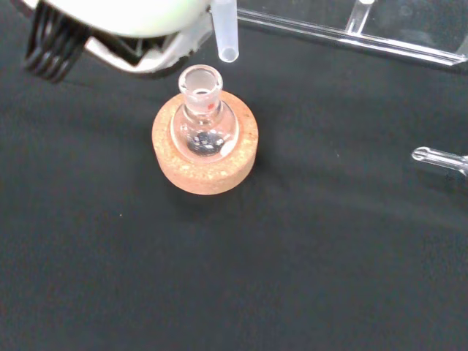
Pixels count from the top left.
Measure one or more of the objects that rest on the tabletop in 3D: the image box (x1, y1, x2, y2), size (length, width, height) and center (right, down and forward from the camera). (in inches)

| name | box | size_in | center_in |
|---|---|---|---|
| clear glass tube | [170, 65, 239, 163] | [1.9, 1.3, 3.7] | [-0.8, -1.3, 12.4] |

